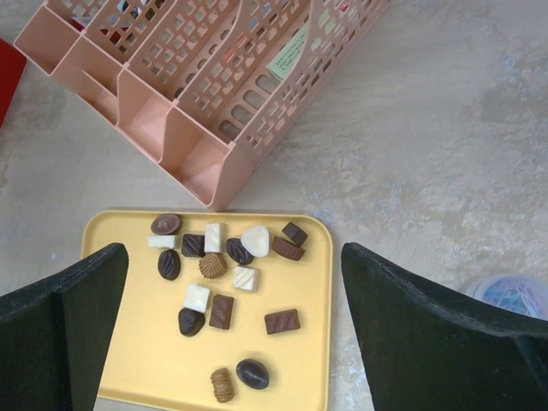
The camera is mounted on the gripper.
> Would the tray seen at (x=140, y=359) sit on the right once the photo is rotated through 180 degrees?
Yes.
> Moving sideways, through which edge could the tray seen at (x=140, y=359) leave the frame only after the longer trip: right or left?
Right.
